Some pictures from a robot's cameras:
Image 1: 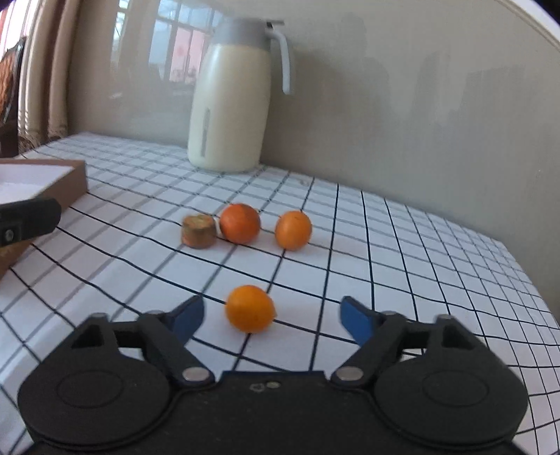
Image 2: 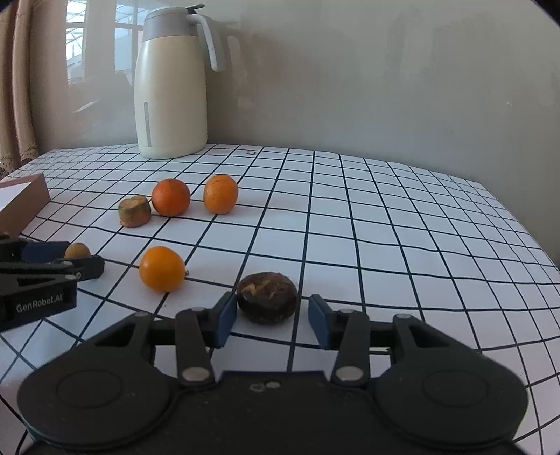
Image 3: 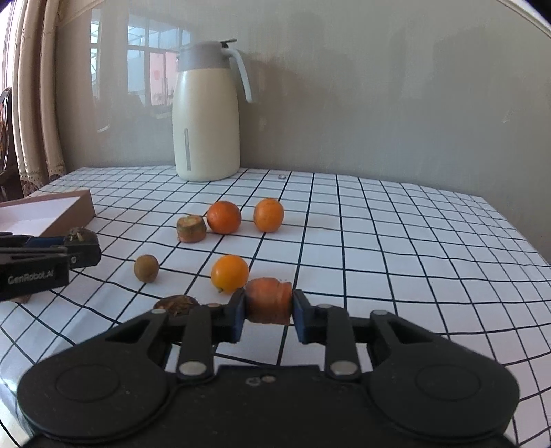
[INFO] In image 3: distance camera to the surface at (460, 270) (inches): 9.5
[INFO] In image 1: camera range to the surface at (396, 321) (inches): 3.3
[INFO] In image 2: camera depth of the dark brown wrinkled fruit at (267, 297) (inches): 5.5
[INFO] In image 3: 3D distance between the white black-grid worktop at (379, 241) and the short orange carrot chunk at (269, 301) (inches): 8.8
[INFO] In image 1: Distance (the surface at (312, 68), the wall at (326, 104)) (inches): 3.1
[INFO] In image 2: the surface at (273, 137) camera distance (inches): 18.9
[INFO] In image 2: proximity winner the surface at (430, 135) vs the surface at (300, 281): surface at (300, 281)
